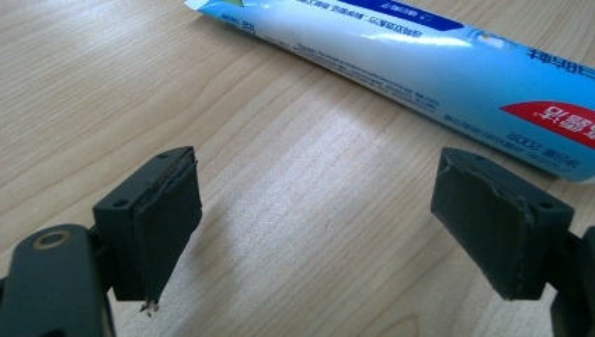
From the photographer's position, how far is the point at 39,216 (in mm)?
115

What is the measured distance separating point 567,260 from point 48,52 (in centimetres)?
21.3

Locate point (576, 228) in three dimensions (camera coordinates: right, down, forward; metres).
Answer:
(0.110, 0.023, 0.119)

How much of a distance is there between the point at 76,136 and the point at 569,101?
0.19 m

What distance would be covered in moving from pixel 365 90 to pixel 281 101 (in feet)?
0.13

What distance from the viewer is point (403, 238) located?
116mm

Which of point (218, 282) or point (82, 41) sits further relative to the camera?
point (82, 41)

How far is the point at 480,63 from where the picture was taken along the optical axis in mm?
110

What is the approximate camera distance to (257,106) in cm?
13.9

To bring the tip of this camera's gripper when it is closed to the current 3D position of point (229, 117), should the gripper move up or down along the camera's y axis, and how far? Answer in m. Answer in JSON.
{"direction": "up", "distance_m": 0.025}

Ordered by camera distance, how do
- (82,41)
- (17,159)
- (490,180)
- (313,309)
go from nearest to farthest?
(490,180) < (313,309) < (17,159) < (82,41)

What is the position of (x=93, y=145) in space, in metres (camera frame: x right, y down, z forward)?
(-0.087, -0.010, 0.128)

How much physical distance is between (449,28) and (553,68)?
37 millimetres

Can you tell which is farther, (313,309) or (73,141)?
(73,141)

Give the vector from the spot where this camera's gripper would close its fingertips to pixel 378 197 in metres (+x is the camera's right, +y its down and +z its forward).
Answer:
(0.023, 0.010, 0.011)

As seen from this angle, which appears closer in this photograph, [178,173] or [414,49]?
[178,173]

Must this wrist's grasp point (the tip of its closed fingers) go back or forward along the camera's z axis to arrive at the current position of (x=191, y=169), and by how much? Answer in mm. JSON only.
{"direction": "back", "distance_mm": 18}

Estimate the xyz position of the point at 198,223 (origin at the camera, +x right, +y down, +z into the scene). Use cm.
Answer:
(-3.7, 2.1, 11.3)

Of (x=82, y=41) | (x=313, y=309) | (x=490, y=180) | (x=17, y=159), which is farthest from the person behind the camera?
(x=82, y=41)

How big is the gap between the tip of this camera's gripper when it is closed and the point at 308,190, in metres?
0.01

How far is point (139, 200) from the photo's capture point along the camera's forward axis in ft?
0.23

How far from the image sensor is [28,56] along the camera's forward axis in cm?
14.8

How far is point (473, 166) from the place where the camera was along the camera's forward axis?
8.2 centimetres

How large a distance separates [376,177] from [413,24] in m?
0.06

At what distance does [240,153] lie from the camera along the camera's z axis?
0.13m

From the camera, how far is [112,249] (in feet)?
0.22

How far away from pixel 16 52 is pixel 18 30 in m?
0.02
